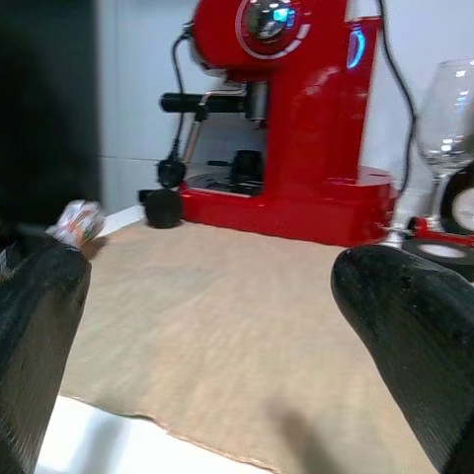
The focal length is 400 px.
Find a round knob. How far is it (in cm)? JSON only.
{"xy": [266, 15], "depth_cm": 41.4}
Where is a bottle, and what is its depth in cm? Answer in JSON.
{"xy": [468, 206], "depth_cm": 45.6}
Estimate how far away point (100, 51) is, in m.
0.72
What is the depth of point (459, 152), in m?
0.45
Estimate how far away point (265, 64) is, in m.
0.43
